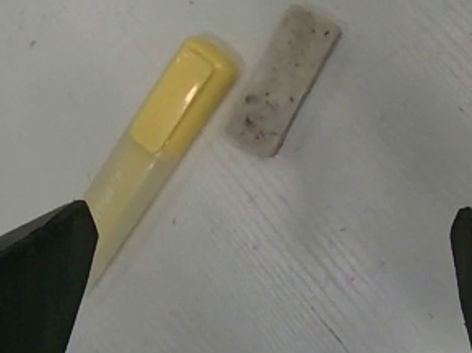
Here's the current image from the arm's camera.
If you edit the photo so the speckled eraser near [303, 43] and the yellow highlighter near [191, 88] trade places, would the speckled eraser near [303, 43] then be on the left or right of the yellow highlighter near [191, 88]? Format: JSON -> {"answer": "left"}
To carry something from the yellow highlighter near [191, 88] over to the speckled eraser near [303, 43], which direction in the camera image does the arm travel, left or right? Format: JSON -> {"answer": "right"}
